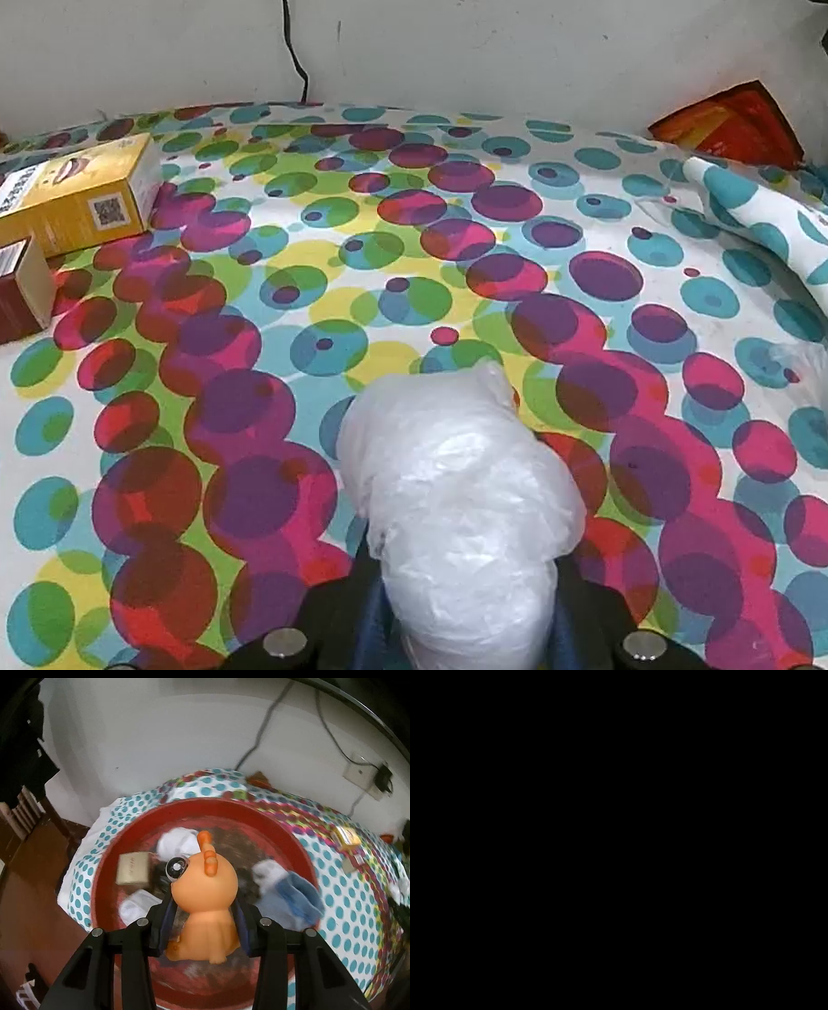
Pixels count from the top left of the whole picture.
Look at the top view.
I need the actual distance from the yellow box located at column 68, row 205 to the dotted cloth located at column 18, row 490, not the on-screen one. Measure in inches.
5.1
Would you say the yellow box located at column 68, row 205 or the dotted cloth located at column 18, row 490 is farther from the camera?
yellow box
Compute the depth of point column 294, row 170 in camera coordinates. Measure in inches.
10.3
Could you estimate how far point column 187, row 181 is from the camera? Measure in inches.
10.3
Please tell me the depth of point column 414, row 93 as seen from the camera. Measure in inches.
12.1
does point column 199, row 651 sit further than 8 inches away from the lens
no
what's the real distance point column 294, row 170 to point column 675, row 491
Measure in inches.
8.6
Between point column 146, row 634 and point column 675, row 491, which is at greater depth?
point column 675, row 491
